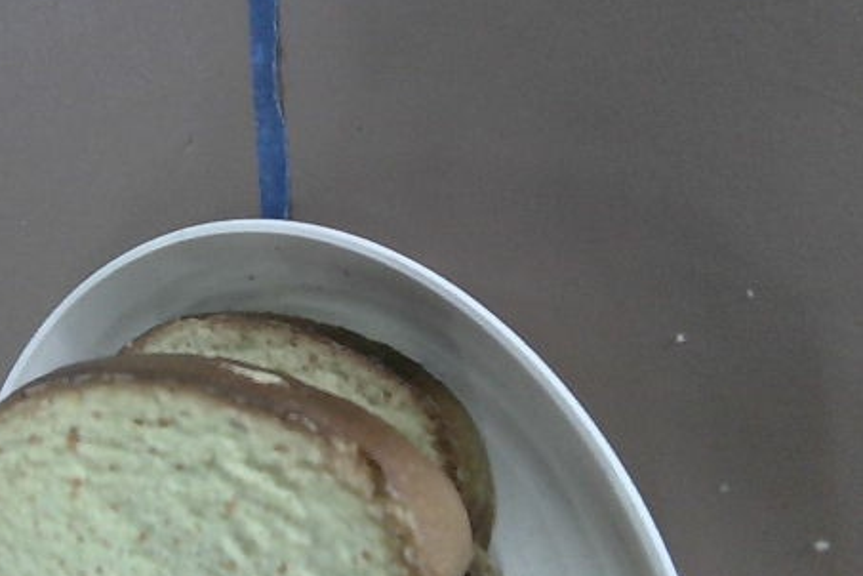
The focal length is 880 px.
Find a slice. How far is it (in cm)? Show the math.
Pixel: (332, 359)
Edge pixels: (201, 315), (490, 476)
Apparent span = sqrt((490 - 201)^2 + (476 - 315)^2) = 331 px
Actual span: about 7.4 cm
Distance from the camera = focal length * actual span / apparent span = 880 * 7.4 / 331 = 19.7 cm
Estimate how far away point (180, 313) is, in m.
0.243
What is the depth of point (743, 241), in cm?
17.7
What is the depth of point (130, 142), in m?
0.276
